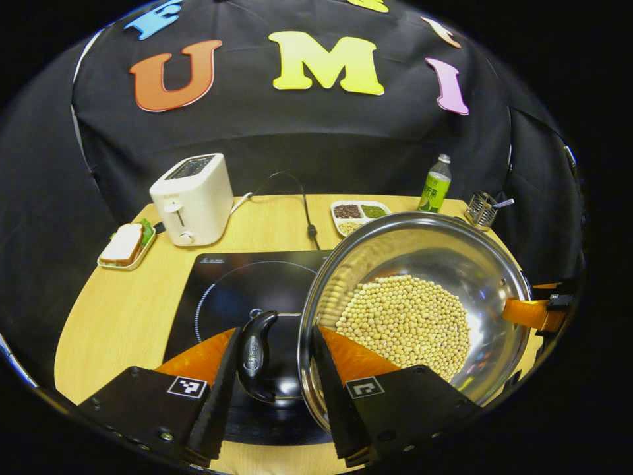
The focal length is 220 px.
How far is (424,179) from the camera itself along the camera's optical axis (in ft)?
2.26

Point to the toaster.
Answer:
(193, 198)

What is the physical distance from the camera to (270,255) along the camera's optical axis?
331 millimetres

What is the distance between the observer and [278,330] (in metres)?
0.22

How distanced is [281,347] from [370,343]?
0.10 metres

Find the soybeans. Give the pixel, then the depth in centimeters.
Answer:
(404, 322), 18.1 centimeters

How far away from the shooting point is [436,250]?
0.686ft

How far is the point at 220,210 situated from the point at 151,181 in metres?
0.37

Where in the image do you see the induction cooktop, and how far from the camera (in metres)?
(239, 289), 0.272 metres

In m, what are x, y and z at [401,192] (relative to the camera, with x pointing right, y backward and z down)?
(0.319, -0.718, -0.183)

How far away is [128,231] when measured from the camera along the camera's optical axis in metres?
0.34

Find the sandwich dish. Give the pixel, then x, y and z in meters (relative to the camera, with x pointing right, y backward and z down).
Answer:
(125, 244), at (-0.406, -0.315, 0.015)

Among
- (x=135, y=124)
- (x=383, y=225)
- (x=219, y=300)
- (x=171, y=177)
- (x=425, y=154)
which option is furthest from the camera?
(x=425, y=154)

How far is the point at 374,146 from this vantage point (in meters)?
0.59

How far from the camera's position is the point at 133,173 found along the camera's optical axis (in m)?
0.47

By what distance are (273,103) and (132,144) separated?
0.47 metres

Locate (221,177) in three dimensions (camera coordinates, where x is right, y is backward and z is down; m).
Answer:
(-0.207, -0.420, -0.156)

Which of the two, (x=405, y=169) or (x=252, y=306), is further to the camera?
(x=405, y=169)

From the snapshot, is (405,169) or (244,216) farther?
(405,169)

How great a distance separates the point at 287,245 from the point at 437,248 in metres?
0.29

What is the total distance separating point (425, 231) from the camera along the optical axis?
197 mm
